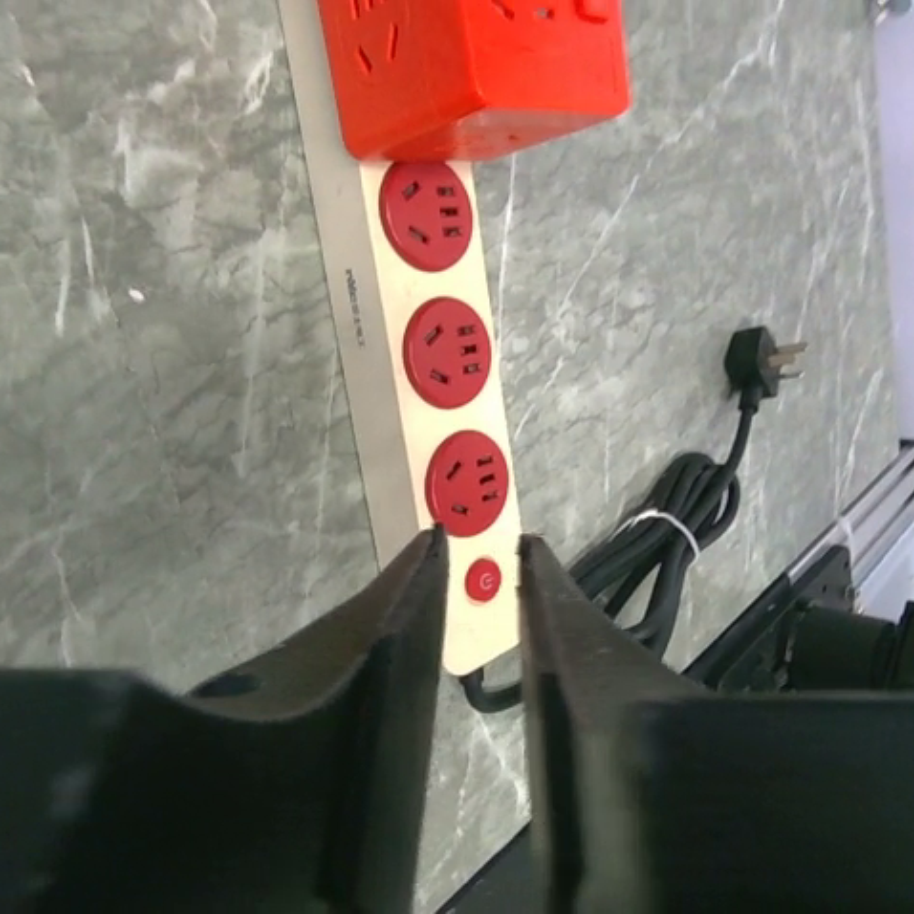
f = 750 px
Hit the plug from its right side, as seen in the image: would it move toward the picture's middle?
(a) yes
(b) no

(a) yes

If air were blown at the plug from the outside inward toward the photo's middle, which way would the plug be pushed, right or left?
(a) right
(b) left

(b) left

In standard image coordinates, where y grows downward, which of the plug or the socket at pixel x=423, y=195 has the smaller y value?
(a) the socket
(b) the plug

(a) the socket

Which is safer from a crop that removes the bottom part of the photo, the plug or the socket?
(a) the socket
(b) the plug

(a) the socket

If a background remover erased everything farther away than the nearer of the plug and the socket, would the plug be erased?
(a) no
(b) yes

(b) yes

